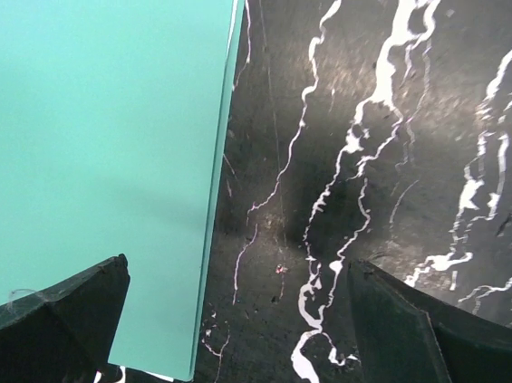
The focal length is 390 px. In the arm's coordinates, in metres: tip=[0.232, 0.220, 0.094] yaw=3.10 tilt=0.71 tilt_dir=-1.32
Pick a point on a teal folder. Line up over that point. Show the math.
Teal folder: at (49, 102)
Spot straight below the gripper: (273, 223)
Offset right in the picture ~ -0.136 m
Offset up in the picture ~ 0.069 m
Picture right, in the arm's axes = (cos(yaw), sin(yaw)) = (cos(3.10), sin(3.10)) = (-0.999, 0.042)
Picture up, in the arm's axes = (-sin(yaw), cos(yaw)) = (-0.042, -0.999)
Move = offset right * picture right + offset up * picture up = -0.136 * (-0.999, 0.042) + 0.069 * (-0.042, -0.999) = (0.133, -0.075) m
New position = tip + move = (0.232, 0.220) + (0.133, -0.075) = (0.365, 0.145) m
Distance to move = sqrt(0.133**2 + (-0.075)**2) = 0.153 m
Lined up already (within 0.02 m)? 0.153 >= 0.02, so no
